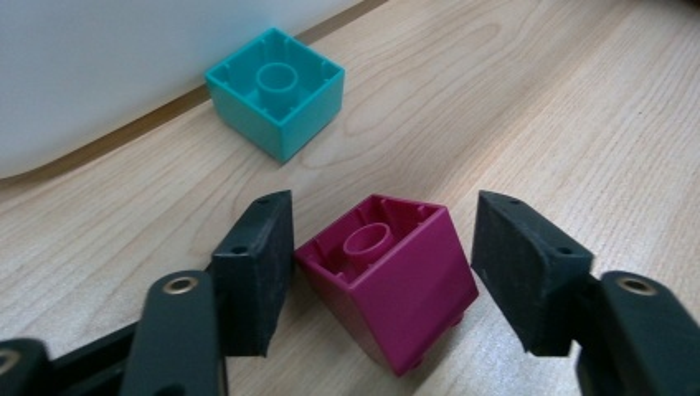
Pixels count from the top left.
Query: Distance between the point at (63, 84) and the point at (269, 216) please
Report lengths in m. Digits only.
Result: 0.067
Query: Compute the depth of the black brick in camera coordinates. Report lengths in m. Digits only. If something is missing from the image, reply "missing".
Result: missing
